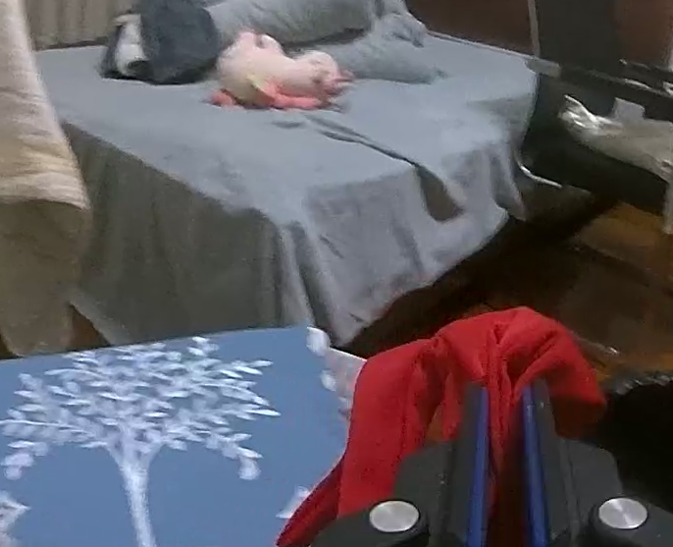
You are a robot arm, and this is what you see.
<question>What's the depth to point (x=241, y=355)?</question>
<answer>about 0.448 m</answer>
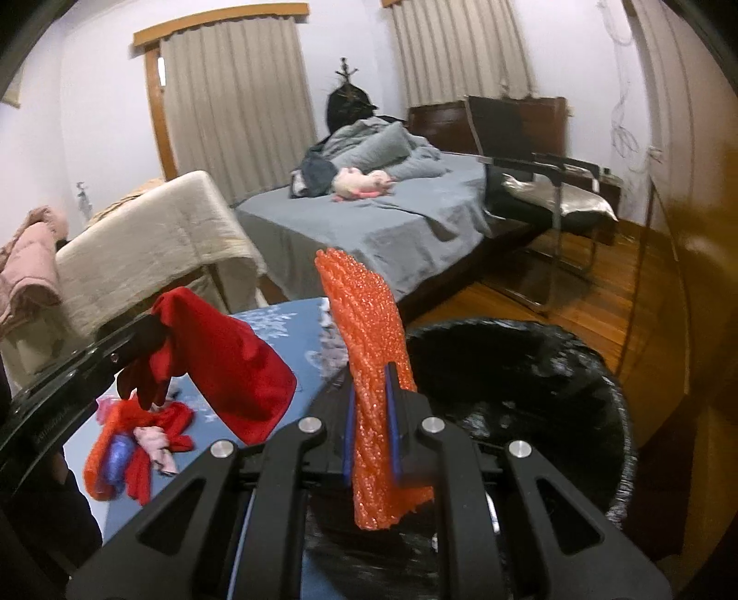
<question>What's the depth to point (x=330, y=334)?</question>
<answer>about 0.469 m</answer>
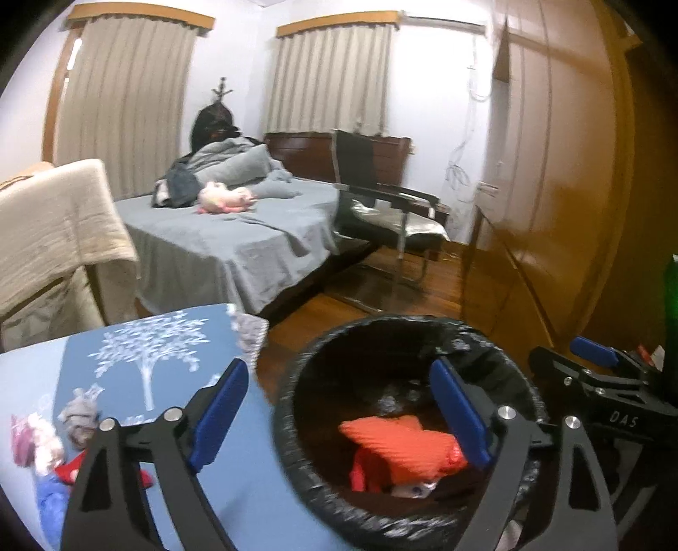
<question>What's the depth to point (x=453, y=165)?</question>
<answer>about 2.076 m</answer>
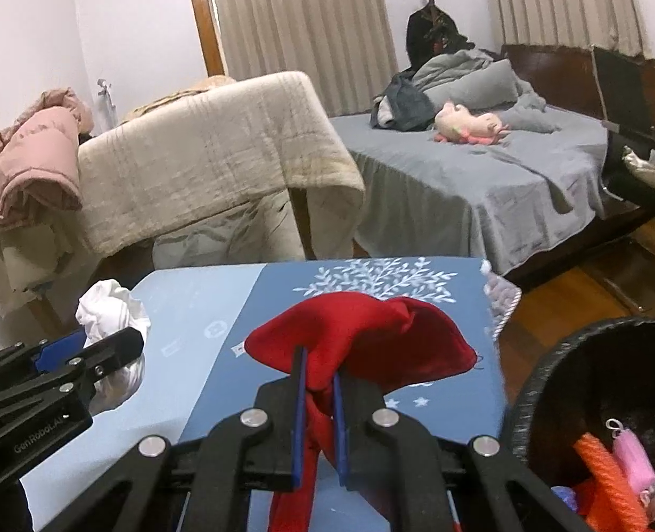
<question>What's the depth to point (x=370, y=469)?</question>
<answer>about 0.063 m</answer>
